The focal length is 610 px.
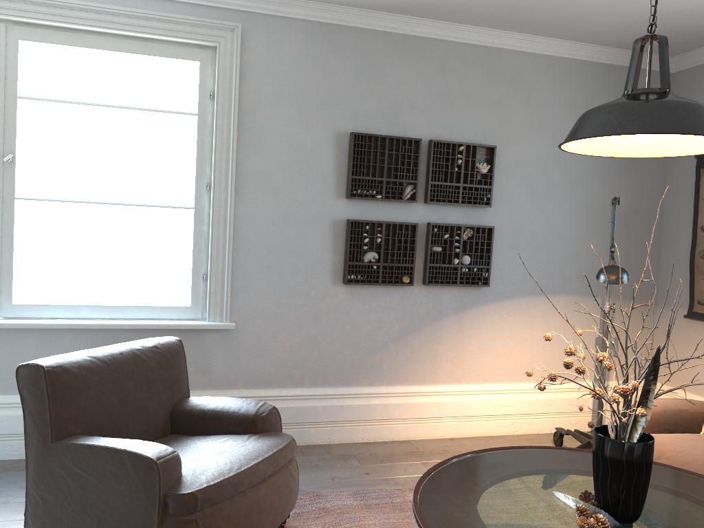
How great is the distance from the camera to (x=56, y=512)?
2.31 meters

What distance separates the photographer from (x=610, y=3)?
11.4 ft

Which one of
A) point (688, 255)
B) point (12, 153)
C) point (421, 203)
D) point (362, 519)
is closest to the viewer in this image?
point (362, 519)

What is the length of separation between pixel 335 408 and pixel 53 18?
2.80m

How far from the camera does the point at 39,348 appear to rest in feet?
11.3

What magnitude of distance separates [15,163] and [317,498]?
2449mm

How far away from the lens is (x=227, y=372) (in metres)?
3.74

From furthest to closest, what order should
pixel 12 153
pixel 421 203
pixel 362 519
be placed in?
pixel 421 203, pixel 12 153, pixel 362 519

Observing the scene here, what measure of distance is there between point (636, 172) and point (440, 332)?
1.91 meters

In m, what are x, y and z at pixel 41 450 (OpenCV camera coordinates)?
(-1.19, 0.73, 2.34)

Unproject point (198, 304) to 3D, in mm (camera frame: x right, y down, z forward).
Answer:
(-935, 273, 3708)

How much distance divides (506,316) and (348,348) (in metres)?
1.15

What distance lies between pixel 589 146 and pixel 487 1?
1833 mm

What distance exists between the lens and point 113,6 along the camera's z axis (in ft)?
11.2

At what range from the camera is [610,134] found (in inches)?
67.4

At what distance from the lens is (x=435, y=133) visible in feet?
13.2

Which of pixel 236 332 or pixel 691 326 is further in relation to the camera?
pixel 691 326

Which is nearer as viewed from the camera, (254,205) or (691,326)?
(254,205)

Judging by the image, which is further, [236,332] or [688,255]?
[688,255]

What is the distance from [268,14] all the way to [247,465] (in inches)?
104

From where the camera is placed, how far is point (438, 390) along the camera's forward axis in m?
4.11

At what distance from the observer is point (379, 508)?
117 inches

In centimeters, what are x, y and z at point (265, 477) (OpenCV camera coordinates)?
(-34, 86, 240)
